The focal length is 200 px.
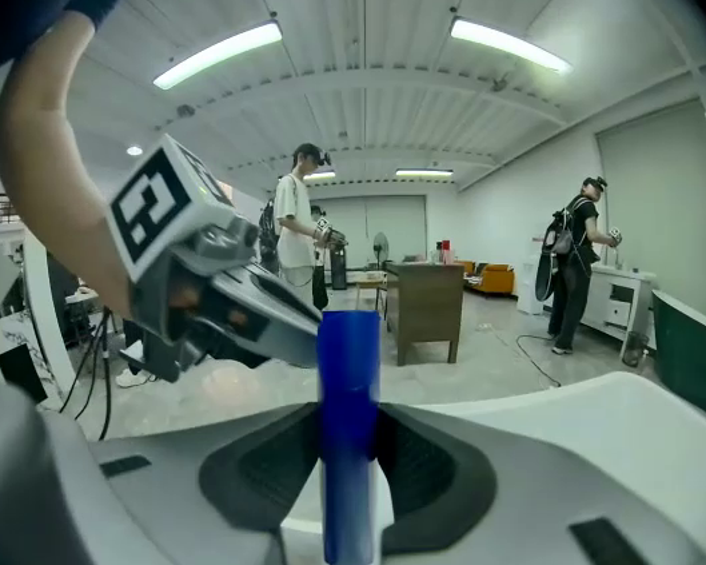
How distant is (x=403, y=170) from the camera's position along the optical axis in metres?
3.963

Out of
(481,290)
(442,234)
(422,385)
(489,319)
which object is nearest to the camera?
(422,385)

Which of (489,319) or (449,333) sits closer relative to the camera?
(449,333)

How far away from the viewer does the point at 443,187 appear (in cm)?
509.9

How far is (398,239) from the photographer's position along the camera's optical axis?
5.464 metres

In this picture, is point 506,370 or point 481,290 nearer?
point 506,370

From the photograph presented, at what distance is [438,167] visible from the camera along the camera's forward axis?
428.1 centimetres

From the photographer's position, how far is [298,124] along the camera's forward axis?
2.750 meters

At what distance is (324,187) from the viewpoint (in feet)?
17.339

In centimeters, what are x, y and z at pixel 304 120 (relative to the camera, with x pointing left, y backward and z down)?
(71.4, -266.4, -249.9)

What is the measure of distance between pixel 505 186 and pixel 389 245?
3165 mm

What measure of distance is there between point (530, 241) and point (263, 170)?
209.83 inches

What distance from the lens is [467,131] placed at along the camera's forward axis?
9.408 feet

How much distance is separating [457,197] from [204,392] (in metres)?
6.420

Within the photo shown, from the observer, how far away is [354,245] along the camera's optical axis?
5.616 metres

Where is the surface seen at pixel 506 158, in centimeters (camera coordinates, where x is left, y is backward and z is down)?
(-307.7, -324.1, -257.3)

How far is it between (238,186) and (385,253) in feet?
13.609
